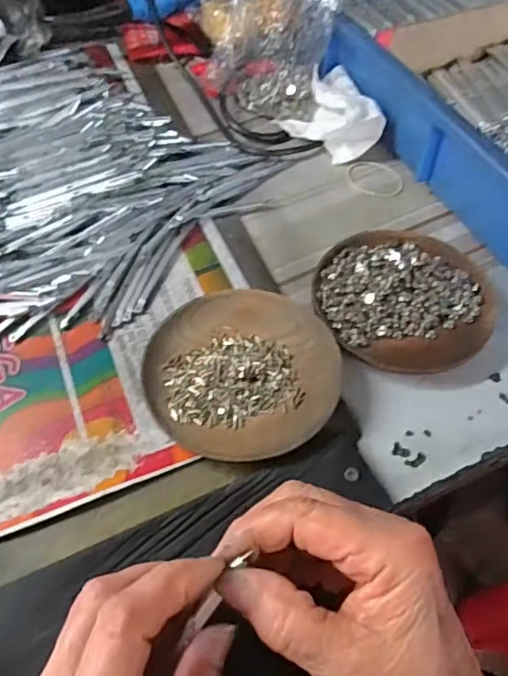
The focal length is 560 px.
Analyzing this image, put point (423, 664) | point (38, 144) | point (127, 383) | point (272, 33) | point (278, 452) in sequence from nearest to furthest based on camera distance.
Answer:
point (423, 664) < point (278, 452) < point (127, 383) < point (38, 144) < point (272, 33)

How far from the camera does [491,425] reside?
0.33 m

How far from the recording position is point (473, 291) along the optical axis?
37.3cm

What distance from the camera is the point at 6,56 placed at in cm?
53.1

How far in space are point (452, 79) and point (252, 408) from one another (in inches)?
13.58

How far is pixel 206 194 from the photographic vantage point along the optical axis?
0.43 metres

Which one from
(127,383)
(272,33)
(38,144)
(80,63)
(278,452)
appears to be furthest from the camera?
(80,63)

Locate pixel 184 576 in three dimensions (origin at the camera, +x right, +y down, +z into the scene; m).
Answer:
(-0.024, 0.084, 0.199)

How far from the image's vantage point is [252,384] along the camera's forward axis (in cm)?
33.4

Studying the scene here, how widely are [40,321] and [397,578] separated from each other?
0.27 meters

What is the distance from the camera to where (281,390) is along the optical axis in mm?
335

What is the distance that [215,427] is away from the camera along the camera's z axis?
1.050 ft

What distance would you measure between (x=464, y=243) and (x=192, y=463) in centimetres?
25.7

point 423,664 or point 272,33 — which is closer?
point 423,664

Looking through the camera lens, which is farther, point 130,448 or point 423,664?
point 130,448

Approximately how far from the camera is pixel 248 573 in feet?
0.70

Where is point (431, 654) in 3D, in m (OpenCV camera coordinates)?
(0.062, 0.110, 0.198)

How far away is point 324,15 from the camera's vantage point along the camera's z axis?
1.438 ft

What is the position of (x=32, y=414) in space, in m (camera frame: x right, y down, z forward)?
(-0.131, 0.045, 0.334)

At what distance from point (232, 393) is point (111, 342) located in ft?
0.30

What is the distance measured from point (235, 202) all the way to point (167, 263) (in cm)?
8.0

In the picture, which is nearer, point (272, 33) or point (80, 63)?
point (272, 33)

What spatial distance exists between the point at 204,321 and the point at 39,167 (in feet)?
0.58
